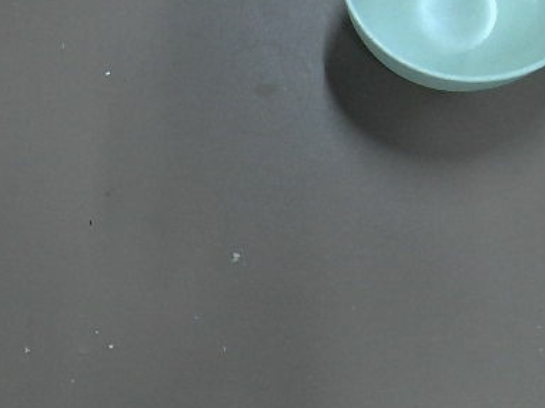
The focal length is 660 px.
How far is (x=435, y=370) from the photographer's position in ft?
1.184

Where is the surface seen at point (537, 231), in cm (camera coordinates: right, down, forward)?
(14.7, 1.6, 37.4)

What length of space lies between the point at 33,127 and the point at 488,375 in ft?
0.993

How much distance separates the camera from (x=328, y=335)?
1.207ft

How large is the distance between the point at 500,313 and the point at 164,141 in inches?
8.48

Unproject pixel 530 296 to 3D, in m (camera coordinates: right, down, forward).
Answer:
(0.141, 0.051, 0.367)

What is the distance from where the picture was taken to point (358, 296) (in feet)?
1.219

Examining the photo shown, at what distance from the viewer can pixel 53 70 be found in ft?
1.347

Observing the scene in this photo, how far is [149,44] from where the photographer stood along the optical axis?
1.347 ft

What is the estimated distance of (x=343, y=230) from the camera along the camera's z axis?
38.0 centimetres

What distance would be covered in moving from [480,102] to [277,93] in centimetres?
11.7

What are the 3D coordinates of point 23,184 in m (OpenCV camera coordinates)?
(-0.151, -0.012, 0.396)

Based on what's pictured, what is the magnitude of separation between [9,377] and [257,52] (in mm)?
243

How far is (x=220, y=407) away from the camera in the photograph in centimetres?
36.3

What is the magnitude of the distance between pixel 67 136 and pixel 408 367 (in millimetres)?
242

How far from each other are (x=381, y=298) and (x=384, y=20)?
0.158m

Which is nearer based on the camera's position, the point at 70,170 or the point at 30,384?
the point at 30,384

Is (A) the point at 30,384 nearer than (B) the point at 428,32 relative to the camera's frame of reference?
Yes

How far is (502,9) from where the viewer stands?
0.393m

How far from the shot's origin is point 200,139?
39.6 cm

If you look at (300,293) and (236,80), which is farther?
(236,80)
